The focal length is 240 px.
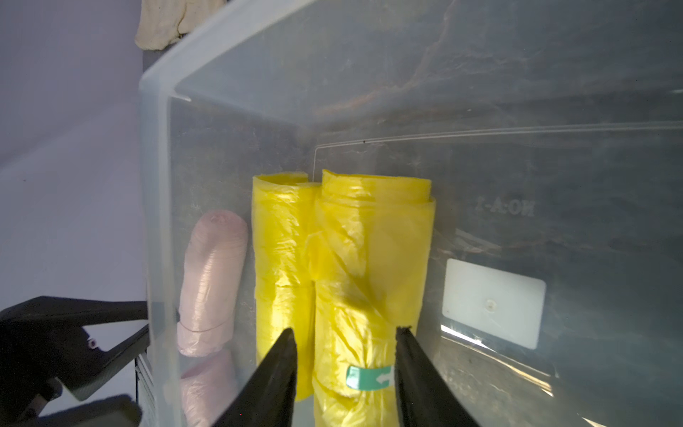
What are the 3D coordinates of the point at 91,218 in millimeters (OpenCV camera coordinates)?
(-438, 15, 418)

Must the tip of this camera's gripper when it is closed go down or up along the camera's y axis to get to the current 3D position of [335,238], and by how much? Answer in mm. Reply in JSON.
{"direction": "up", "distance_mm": 39}

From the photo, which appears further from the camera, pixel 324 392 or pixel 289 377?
pixel 324 392

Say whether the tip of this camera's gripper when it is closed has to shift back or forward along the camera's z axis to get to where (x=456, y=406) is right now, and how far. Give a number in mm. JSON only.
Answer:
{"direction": "back", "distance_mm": 33}

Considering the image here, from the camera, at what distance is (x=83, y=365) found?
0.138 meters

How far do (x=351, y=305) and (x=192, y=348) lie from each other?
0.220 m

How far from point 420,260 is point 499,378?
0.071 meters

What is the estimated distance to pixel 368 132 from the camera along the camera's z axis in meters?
0.149

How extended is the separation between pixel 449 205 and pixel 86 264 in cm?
60.9

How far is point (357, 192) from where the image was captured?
0.323 feet

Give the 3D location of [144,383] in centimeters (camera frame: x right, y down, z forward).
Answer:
(-43.7, 36.0, 52.9)

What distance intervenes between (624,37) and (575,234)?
68mm

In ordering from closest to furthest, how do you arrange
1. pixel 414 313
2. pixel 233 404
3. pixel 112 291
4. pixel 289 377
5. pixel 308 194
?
pixel 233 404
pixel 289 377
pixel 414 313
pixel 308 194
pixel 112 291

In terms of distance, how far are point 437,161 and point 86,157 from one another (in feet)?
1.788

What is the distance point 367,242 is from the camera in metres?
0.097

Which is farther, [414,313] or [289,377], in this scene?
[414,313]

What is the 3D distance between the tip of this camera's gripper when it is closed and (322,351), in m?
0.019

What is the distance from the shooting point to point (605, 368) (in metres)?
0.094

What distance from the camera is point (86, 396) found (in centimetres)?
13.9

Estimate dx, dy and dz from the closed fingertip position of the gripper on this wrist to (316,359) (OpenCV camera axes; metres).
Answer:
(-0.013, 0.016, 0.019)

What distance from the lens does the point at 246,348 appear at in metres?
0.254

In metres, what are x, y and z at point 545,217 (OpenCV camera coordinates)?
(0.086, 0.004, 0.101)

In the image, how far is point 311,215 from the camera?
124 millimetres

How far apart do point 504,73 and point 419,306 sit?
10.4 cm

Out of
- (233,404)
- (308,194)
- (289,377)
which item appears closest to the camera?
(233,404)

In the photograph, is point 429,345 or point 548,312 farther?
point 429,345

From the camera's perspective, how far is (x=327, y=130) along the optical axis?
16.7cm
